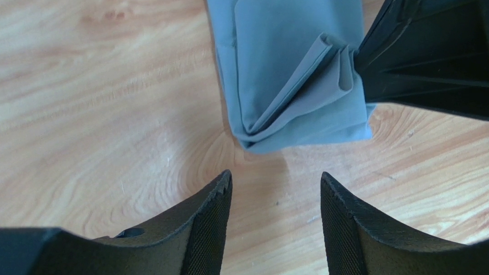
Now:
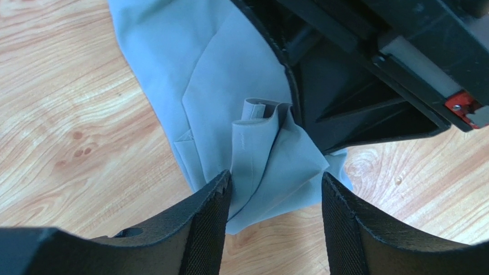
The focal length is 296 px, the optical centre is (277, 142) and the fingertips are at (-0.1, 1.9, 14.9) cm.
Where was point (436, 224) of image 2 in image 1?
[428, 179]
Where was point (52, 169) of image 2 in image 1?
[77, 23]
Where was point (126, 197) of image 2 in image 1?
[154, 77]
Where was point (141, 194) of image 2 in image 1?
[171, 79]
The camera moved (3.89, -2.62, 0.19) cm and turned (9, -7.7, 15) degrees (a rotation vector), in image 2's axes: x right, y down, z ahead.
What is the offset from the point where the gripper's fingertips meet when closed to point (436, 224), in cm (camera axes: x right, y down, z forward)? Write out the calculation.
In image 1: (428, 179)
Lens distortion: small
With the camera's turn undone = (428, 179) rotated by (-9, 7.7, -15) degrees = (498, 181)
Disparity in x = 498 - 436 = 62 px
Pixels from centre = 498 - 277 = 221 px
Depth = (focal length * move right - pixels from centre * move ahead) / disparity = (296 * 3.89 - 221 * 0.19) / 62 = (1151.44 - 41.99) / 62 = 1109.45 / 62 = 17.9 cm
Right of the camera = (x - centre x) * depth / focal length = (436 - 277) * 17.9 / 296 = 9.6 cm
Down from the camera = (y - centre y) * depth / focal length = (224 - 142) * 17.9 / 296 = 5.0 cm
Offset = (right, down, depth) - fingertips = (9.6, 5.0, 17.9) - (-0.1, 1.9, 14.9) = (9.7, 3.1, 3.0) cm
Between the fingers? no
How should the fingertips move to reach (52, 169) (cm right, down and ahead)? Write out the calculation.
In image 1: (77, 23)
Lens distortion: small
With the camera's turn undone = (77, 23) rotated by (-9, 7.7, -15) degrees = (121, 125)
Disparity in x = 121 - 52 = 69 px
Pixels from centre = 121 - 277 = -156 px
Depth = (focal length * move right - pixels from centre * move ahead) / disparity = (296 * 3.89 - (-156) * 0.19) / 69 = (1151.44 - (-29.64)) / 69 = 1181.08 / 69 = 17.1 cm
Right of the camera = (x - centre x) * depth / focal length = (52 - 277) * 17.1 / 296 = -13.0 cm
Down from the camera = (y - centre y) * depth / focal length = (169 - 142) * 17.1 / 296 = 1.6 cm
Offset = (right, down, depth) - fingertips = (-13.0, 1.6, 17.1) - (-0.1, 1.9, 14.9) = (-12.9, -0.3, 2.2) cm
Between the fingers? no
